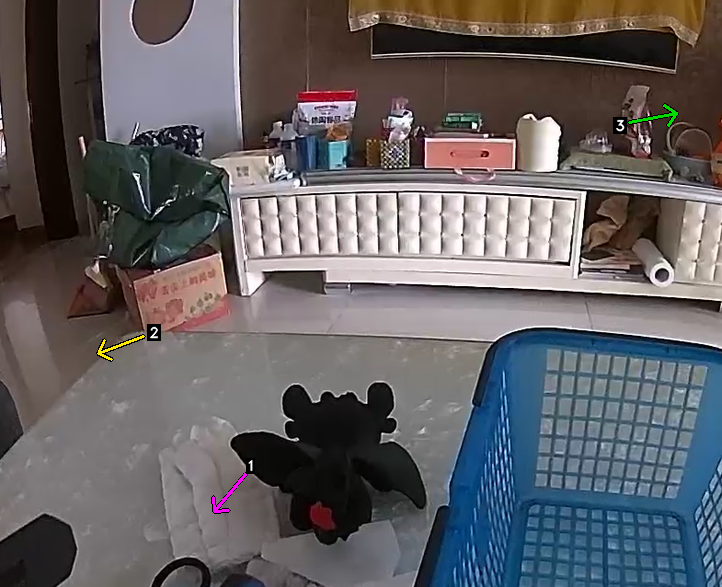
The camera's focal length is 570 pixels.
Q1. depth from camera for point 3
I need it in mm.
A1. 1603 millimeters

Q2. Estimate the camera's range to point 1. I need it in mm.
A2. 410 millimeters

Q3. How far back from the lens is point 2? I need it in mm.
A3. 1738 millimeters

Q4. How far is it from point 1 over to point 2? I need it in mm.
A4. 1529 millimeters

